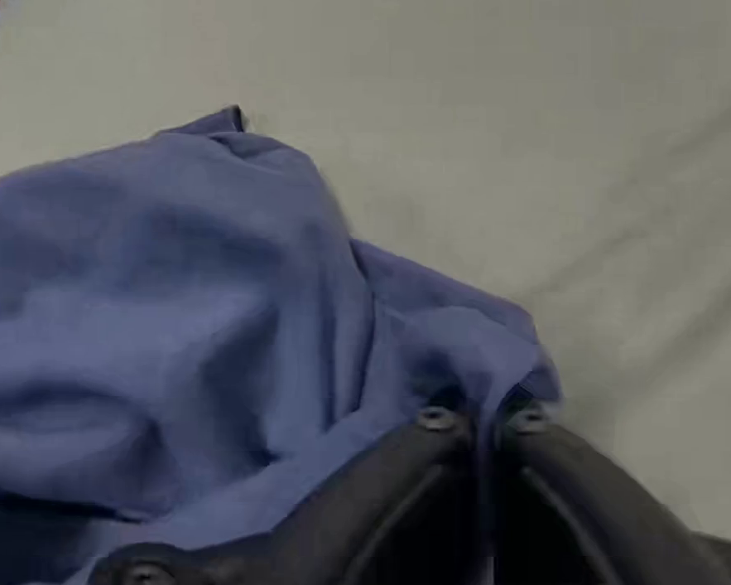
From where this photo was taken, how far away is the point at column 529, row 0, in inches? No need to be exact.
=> 6 in
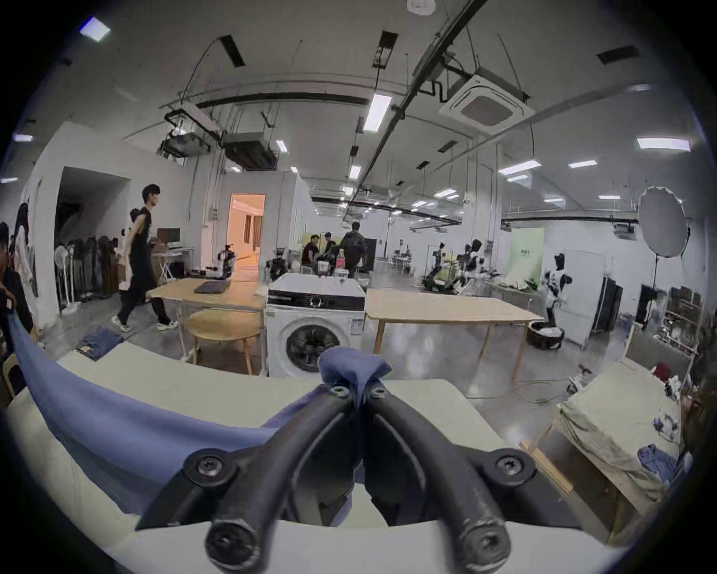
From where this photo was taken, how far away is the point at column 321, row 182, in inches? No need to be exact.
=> 326 in
